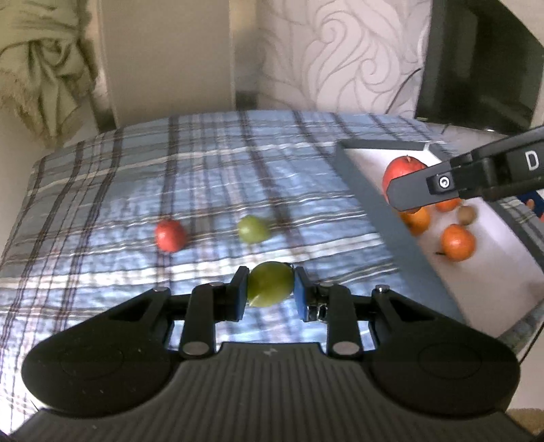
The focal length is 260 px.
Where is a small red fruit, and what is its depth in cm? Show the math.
Position in the image: (170, 235)
Edges: (171, 218), (171, 253)
Apparent span = 253 − 218 = 35 px
Actual span ≈ 3.2 cm
Depth = focal length × actual span / apparent span = 260 × 3.2 / 35 = 23.8 cm
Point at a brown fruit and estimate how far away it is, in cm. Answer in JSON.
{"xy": [466, 214], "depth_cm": 23.5}
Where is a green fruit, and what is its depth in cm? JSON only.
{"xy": [270, 284], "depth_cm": 14.4}
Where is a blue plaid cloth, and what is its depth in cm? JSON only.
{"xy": [211, 177], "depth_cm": 32.5}
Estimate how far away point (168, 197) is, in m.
0.293
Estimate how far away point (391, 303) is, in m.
0.082
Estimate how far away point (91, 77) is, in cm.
37.8
